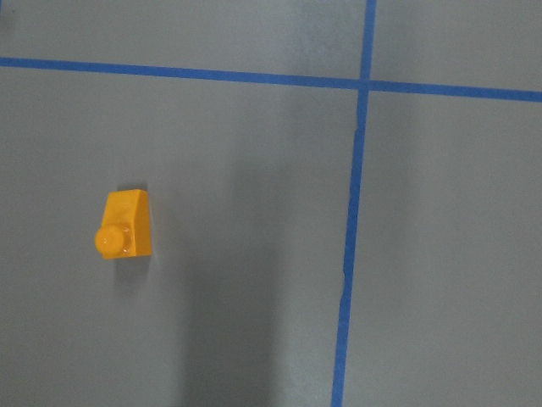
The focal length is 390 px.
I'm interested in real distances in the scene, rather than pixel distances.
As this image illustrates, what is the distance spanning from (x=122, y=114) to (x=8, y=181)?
0.457 ft

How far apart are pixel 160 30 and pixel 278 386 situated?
0.372 metres

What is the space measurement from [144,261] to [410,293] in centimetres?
25.6

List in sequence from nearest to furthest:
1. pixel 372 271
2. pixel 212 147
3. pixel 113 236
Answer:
pixel 113 236
pixel 372 271
pixel 212 147

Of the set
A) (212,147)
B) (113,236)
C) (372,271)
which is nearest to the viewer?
(113,236)

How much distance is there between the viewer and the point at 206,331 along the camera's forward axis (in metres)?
0.375

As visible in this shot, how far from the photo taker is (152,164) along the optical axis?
0.395m

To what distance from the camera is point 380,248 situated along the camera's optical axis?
36.8 centimetres

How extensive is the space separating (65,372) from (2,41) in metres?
0.355

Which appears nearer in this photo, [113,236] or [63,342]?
[113,236]

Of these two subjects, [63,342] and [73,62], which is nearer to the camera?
[63,342]

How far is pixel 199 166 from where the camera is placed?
15.36 inches

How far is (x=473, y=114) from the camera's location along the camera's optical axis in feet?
1.217

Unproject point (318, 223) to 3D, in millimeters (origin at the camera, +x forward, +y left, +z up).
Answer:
(375, -44, -20)

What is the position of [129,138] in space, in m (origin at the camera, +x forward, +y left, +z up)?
(0.399, 0.145, 0.065)

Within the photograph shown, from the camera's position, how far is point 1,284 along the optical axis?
0.397m

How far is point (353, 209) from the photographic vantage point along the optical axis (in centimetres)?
37.3

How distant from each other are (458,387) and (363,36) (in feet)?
1.116

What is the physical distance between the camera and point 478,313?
13.99 inches

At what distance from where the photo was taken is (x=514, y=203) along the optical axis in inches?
14.20

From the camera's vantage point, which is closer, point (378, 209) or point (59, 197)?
point (378, 209)

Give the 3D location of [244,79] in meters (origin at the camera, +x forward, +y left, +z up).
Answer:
(0.394, 0.028, 0.123)

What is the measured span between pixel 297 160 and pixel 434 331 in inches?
7.94
